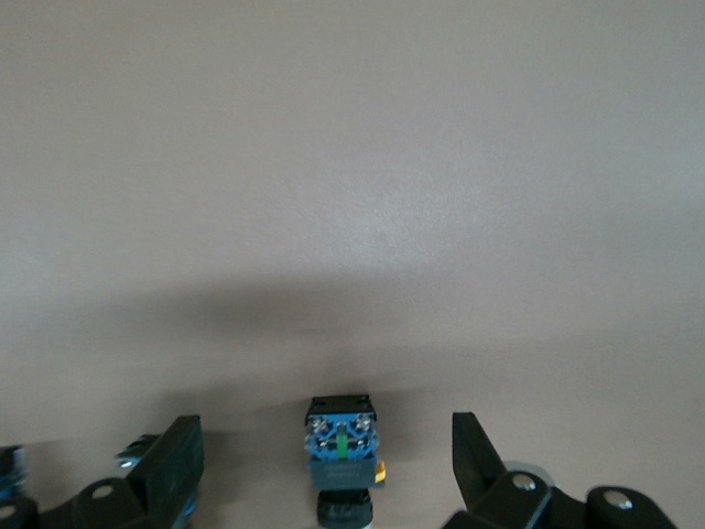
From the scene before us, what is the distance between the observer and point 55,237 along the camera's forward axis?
0.23m

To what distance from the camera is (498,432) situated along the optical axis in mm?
238

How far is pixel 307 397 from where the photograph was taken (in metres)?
0.23

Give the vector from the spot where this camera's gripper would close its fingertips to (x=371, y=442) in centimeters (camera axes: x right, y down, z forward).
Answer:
(1.9, 2.8, 4.7)

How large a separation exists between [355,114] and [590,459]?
0.770ft

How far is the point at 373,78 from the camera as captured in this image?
230 mm

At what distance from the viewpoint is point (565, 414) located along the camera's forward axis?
0.786 ft

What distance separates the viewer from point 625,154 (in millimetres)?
237

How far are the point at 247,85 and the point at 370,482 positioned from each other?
21.4cm

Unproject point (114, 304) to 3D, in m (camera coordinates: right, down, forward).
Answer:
(-0.129, 0.021, 0.227)

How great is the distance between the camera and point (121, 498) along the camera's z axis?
0.330 feet

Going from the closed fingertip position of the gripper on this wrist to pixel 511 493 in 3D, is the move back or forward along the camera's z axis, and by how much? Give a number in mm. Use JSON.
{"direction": "back", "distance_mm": 63}

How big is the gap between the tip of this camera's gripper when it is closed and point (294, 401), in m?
0.07

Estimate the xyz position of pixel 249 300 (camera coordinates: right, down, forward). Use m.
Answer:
(-0.057, 0.018, 0.231)

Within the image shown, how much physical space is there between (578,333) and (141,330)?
0.24m

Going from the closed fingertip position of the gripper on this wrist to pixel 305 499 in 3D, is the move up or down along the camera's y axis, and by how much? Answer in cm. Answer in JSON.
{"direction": "down", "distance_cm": 7.0}

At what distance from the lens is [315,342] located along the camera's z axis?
9.17 inches

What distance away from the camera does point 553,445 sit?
0.24 meters

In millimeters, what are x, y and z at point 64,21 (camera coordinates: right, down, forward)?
(-152, -128, 222)

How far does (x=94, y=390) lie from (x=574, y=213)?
28.1 centimetres

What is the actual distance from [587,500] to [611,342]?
0.17 metres

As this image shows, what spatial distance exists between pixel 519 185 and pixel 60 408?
0.910 ft
